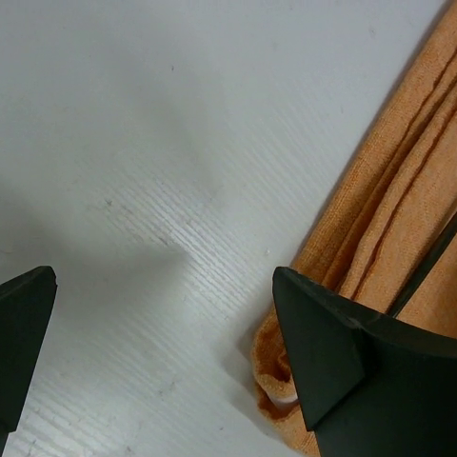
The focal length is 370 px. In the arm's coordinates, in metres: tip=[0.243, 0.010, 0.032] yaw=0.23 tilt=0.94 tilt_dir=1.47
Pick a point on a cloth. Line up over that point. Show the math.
Cloth: pixel (416, 166)
Spot straight below the gripper: (146, 267)
Error right in the picture ≈ 0.164 m
Error up in the picture ≈ 0.054 m
Picture right, in the arm's axes = (cos(yaw), sin(yaw)) = (cos(0.23), sin(0.23)) = (0.974, 0.228)
Picture up, in the arm's axes = (-sin(yaw), cos(yaw)) = (-0.228, 0.974)
Move = error right × picture right + error up × picture up = 0.164 × (0.974, 0.228) + 0.054 × (-0.228, 0.974) = (0.147, 0.090) m
Goal = tip + move = (0.243, 0.010) + (0.147, 0.090) = (0.390, 0.100) m
Distance to move = √(0.147² + 0.090²) = 0.172 m
Lined up before the move (within 0.02 m)? 0.172 ≥ 0.02, so no
